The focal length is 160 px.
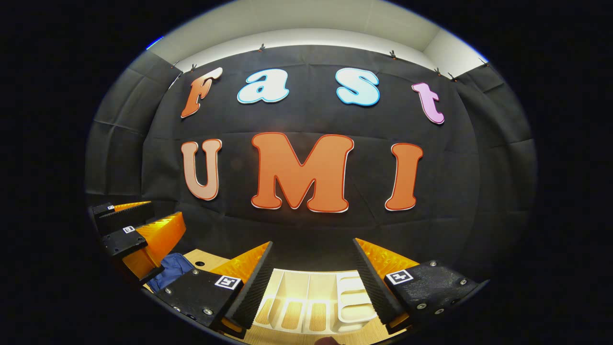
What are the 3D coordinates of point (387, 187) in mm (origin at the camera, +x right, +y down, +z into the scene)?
(285, 44, 500)

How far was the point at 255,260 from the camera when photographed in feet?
0.326

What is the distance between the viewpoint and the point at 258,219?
1.848 feet

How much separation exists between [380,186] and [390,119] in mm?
285

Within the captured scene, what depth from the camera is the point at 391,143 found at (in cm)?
47.8

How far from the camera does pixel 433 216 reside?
0.495m

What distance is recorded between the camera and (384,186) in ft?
1.641

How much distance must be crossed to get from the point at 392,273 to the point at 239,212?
1.999 feet

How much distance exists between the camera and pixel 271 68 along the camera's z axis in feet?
1.623

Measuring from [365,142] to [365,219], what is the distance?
1.041ft

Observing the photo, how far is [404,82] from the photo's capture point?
17.85 inches

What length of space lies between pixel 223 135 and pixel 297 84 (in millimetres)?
367

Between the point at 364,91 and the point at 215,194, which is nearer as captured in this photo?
the point at 364,91

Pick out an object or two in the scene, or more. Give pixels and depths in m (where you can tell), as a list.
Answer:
- white bookshelf (312, 299)
- wooden table (203, 258): 0.560 m
- blue schoolbag (170, 270)

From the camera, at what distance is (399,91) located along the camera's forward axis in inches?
18.03

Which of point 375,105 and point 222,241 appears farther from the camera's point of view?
point 222,241

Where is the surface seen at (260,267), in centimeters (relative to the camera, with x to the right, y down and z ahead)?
(-3.5, 7.5, 9.0)
